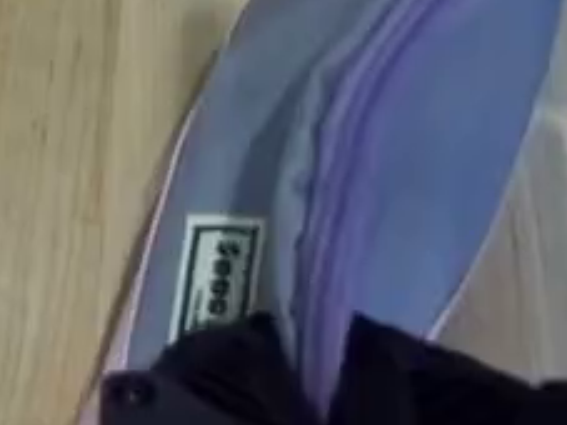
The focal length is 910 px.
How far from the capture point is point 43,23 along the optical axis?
30.1 centimetres

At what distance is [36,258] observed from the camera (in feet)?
0.867

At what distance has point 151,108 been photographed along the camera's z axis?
0.986 feet

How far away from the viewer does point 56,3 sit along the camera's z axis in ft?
1.004

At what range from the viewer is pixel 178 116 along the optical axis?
303 millimetres

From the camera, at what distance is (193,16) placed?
323mm

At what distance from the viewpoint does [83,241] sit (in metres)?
0.272

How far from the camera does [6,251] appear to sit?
262mm

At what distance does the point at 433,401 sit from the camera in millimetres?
143
